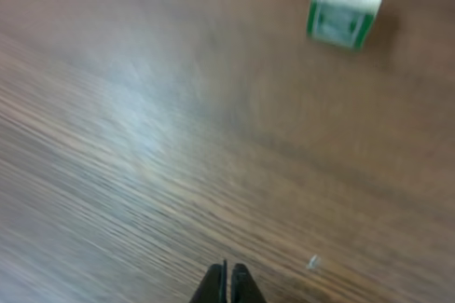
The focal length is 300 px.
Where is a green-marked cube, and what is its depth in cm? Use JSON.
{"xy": [339, 18], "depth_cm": 14.4}
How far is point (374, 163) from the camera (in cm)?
14.4
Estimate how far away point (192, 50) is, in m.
0.172
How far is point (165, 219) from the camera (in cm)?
15.3
